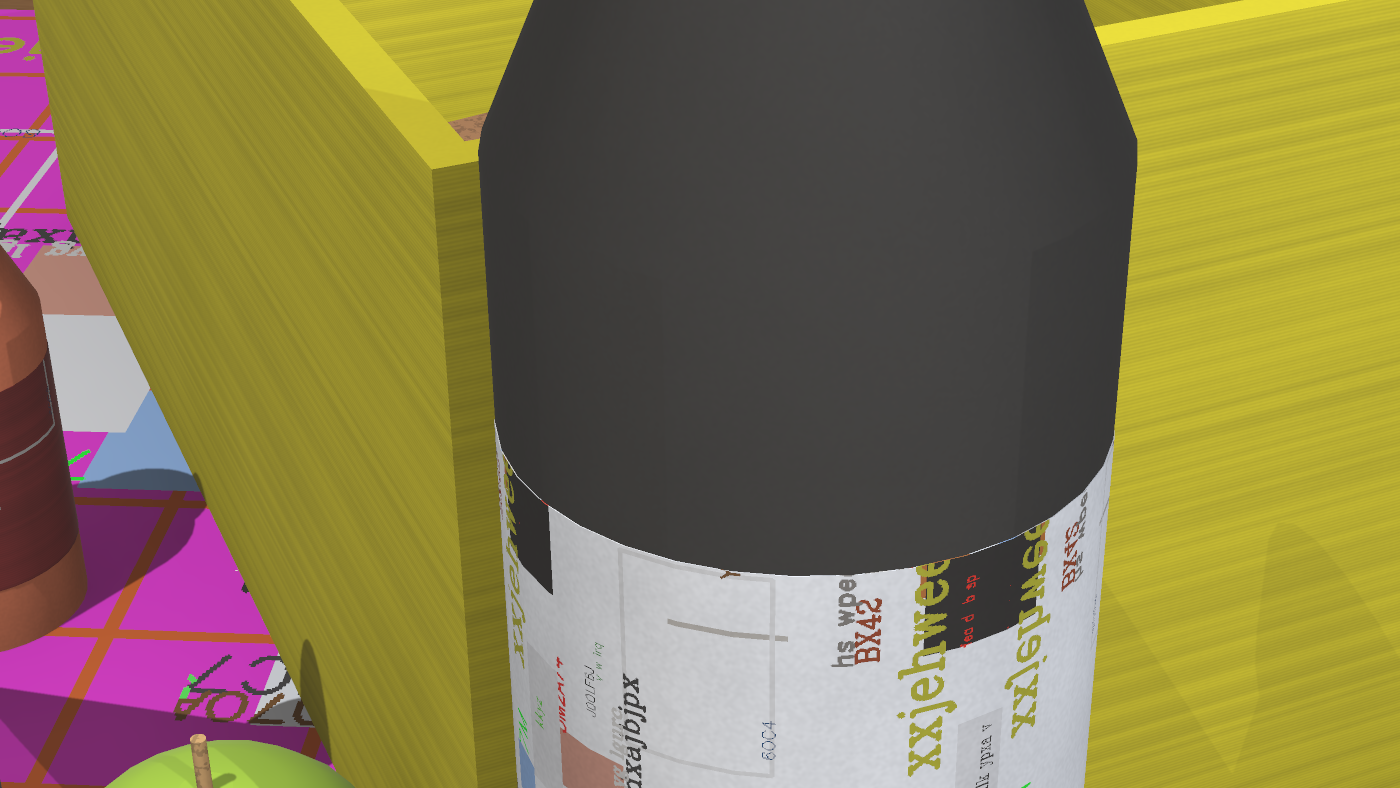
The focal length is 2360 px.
Input: Nearer to camera: the spot at [375, 568], or the spot at [963, 1]? Tell me briefly.
Output: Going with the spot at [963, 1].
Input: Of the spot at [58, 695] and the spot at [933, 713], which sits deeper in the scene? Tell me briefly.
Output: The spot at [58, 695], by depth.
Input: Is the spot at [480, 670] nearer the camera than the spot at [1267, 548], or is it the reverse? Tell me briefly.
Output: The spot at [480, 670], by the look of it.
